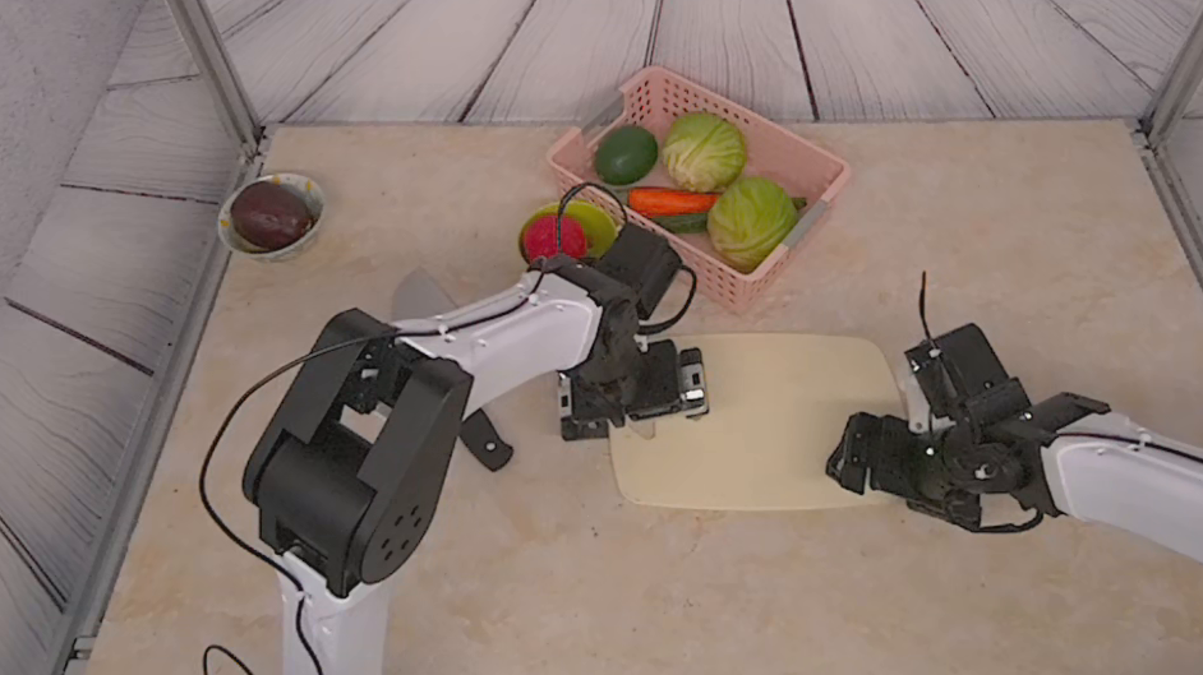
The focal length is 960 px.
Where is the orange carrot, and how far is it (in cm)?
(648, 200), 112.0 cm
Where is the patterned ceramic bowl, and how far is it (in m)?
(309, 188), 1.118 m
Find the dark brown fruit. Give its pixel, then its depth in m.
(267, 213), 1.065 m
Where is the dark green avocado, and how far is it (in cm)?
(625, 153), 115.0 cm
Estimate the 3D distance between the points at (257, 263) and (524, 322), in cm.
55.9
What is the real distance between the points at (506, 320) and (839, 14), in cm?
67.3
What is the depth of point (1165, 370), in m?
1.01
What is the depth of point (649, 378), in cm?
85.5
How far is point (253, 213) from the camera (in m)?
1.06
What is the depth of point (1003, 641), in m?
0.83
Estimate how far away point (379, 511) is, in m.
0.51
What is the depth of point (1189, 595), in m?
0.85
